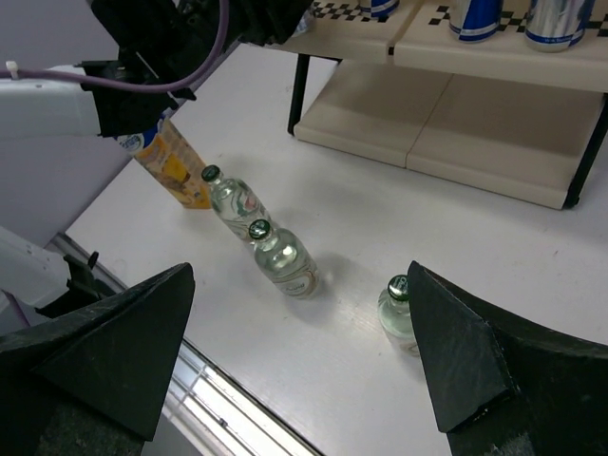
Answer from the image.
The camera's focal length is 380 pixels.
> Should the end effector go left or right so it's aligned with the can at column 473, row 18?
Right.
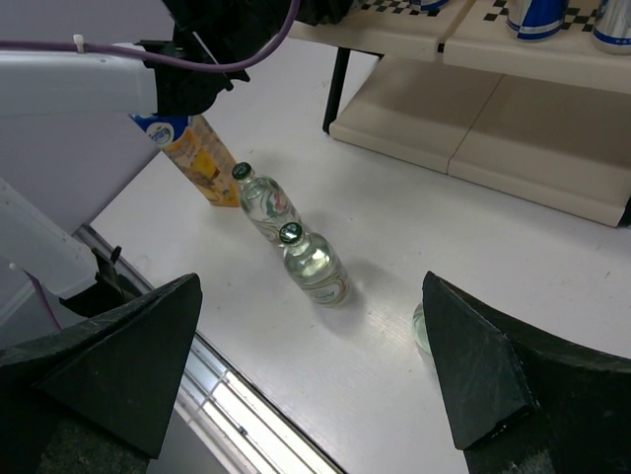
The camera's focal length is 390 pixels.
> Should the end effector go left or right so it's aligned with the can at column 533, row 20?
Right.
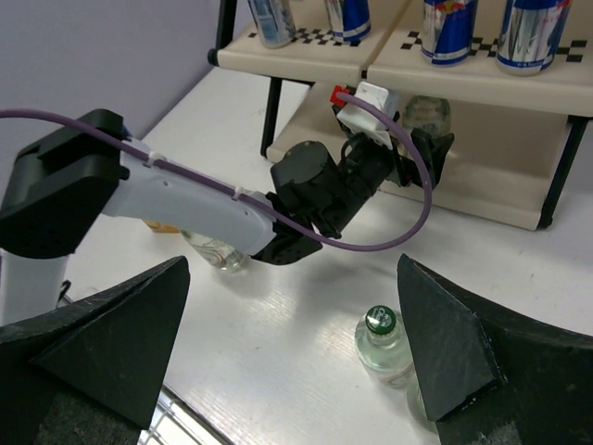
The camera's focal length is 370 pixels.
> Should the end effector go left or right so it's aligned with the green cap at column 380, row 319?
Right.
